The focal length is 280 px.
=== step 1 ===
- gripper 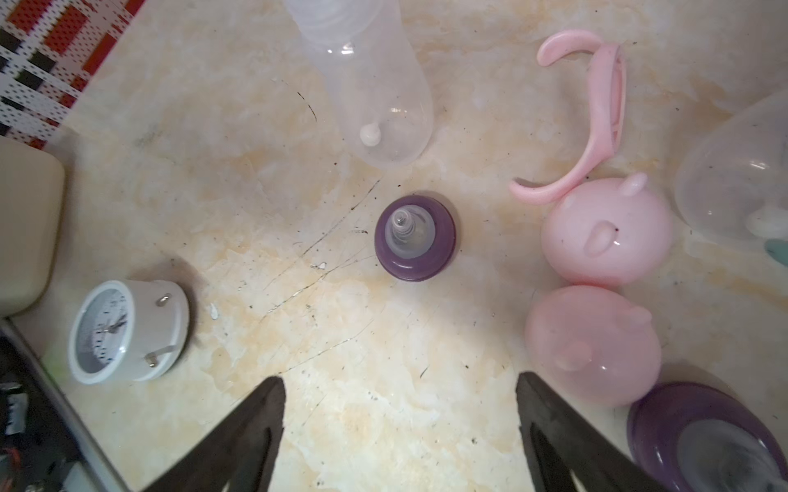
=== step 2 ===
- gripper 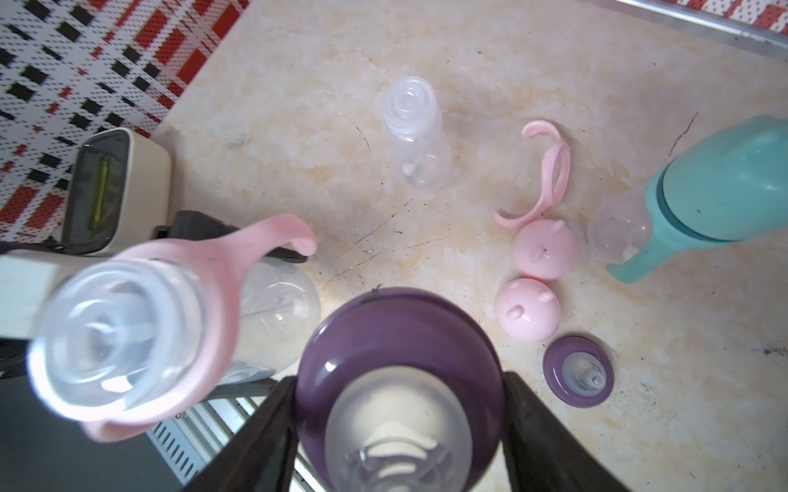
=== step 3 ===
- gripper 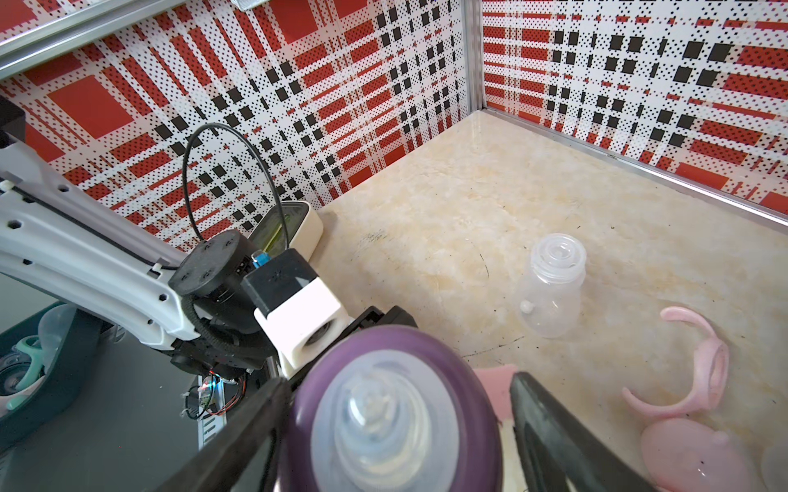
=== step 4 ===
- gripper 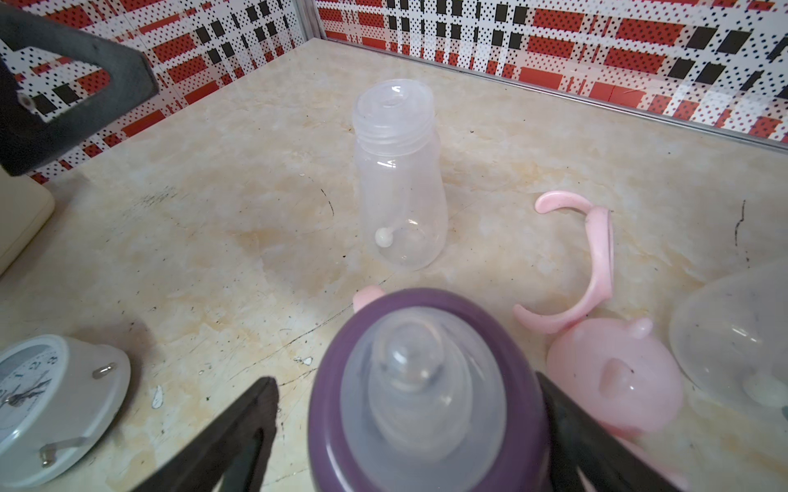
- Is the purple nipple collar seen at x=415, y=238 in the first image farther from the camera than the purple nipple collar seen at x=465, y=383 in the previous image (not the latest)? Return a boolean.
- True
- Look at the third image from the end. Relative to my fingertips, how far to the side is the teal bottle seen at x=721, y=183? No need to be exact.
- Right: 8 inches.
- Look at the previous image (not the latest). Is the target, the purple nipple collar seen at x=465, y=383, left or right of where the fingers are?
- Right.
